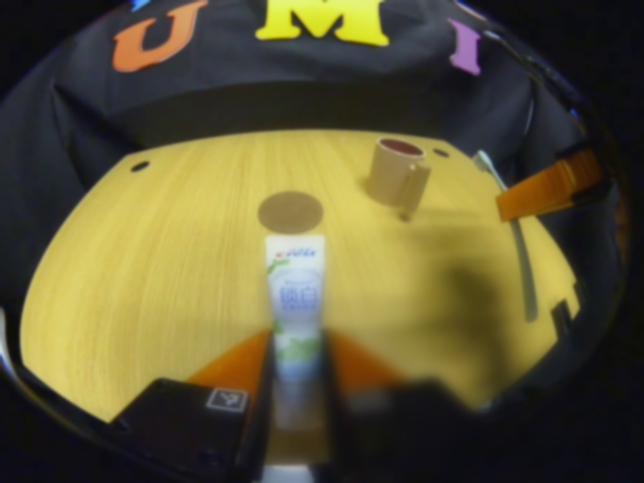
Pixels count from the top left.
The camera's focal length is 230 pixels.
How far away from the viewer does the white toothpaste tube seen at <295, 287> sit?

12.2cm

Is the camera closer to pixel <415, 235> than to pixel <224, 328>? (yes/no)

no

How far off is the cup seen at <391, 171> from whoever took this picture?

27.1cm

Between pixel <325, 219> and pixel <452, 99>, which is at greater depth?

pixel <452, 99>

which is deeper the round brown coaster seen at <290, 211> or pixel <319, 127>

pixel <319, 127>

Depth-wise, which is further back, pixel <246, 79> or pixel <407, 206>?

pixel <246, 79>

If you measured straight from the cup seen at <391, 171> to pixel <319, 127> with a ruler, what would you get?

37.8cm

